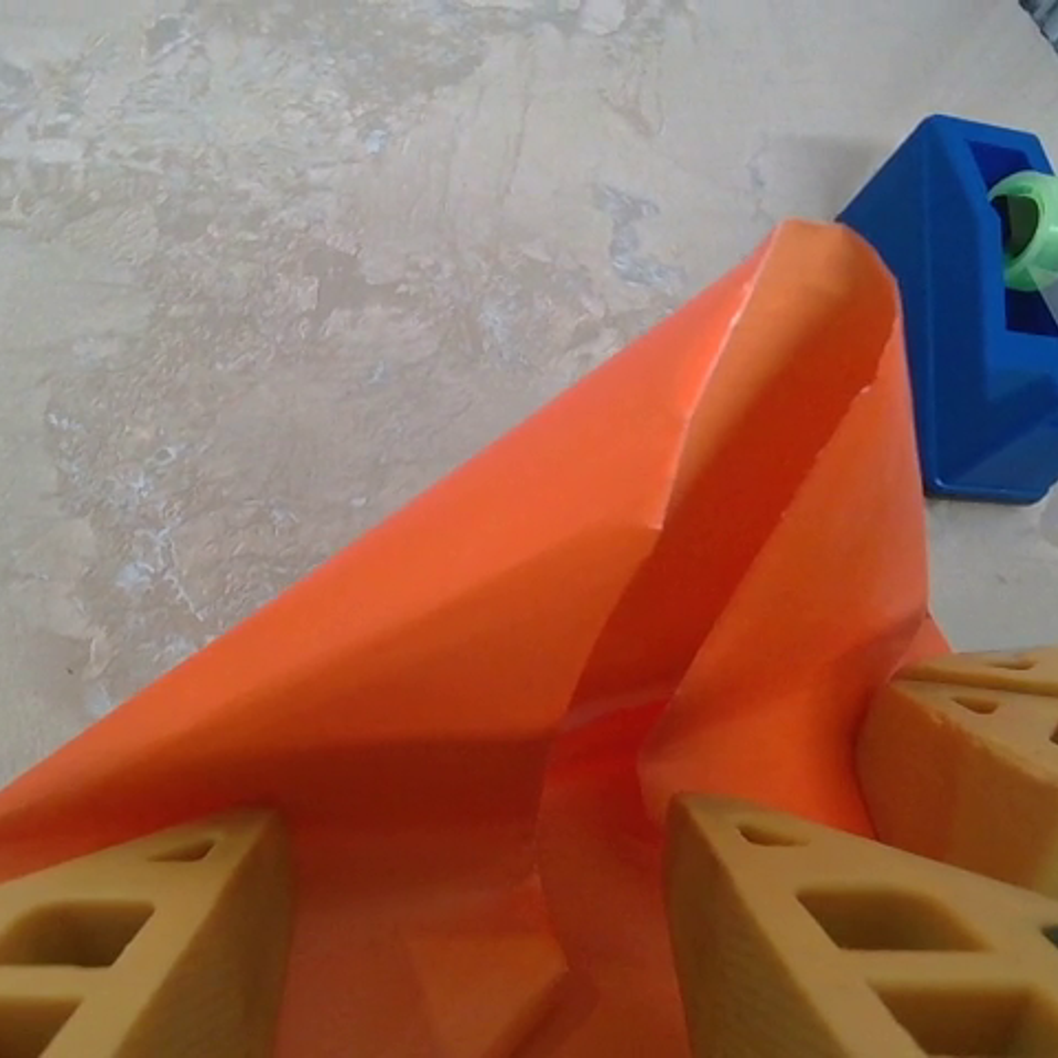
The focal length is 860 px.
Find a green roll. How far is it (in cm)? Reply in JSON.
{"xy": [1048, 208], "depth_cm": 33.0}
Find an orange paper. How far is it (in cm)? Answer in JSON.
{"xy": [499, 748], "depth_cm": 8.4}
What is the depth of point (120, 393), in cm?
28.0
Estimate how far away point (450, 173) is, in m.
0.363
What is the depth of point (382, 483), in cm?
29.1
